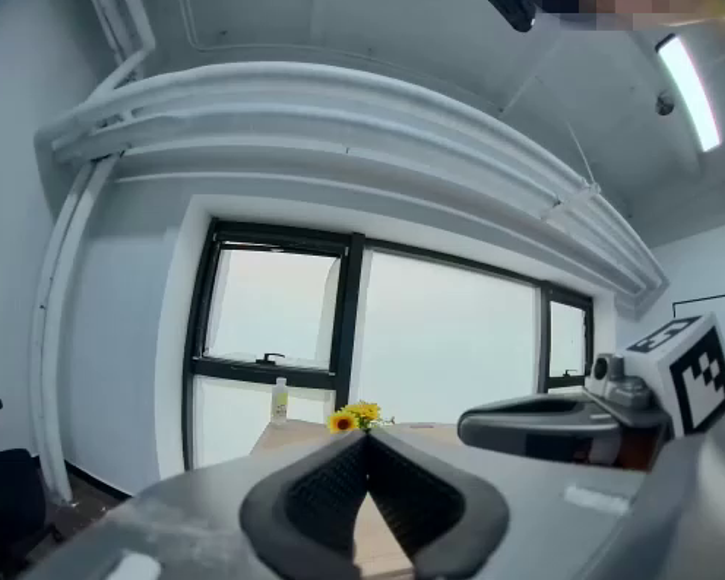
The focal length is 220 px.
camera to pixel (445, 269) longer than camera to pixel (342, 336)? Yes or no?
Yes.
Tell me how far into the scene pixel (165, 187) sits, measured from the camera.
0.935 m.
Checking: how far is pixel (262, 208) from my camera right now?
1.108 m.
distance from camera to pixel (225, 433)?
1.004 m.
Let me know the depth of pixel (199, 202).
1.017 m.
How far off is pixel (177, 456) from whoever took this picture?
0.780 m.
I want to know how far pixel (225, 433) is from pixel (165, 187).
1.458 m.
